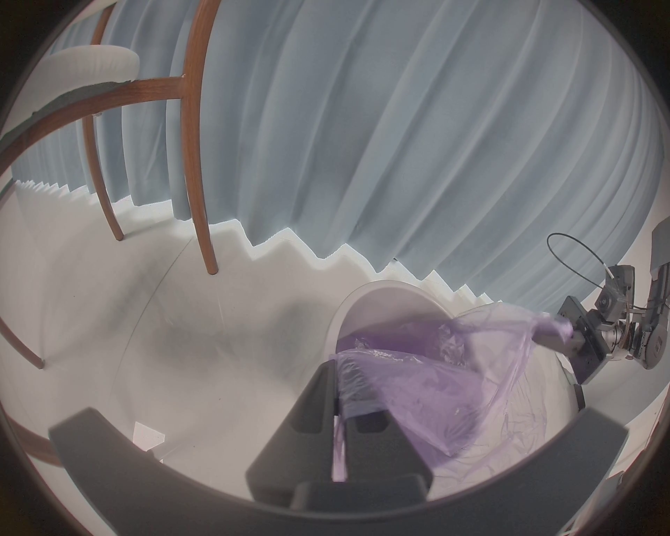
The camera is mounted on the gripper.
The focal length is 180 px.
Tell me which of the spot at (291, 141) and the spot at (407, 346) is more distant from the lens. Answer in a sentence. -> The more distant is the spot at (291, 141).
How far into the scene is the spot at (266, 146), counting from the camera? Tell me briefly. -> Roughly 29.1 centimeters.
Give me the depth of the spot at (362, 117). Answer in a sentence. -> It's 28.3 centimeters away.
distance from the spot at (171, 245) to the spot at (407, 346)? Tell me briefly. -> Around 60.9 centimeters, point to point.
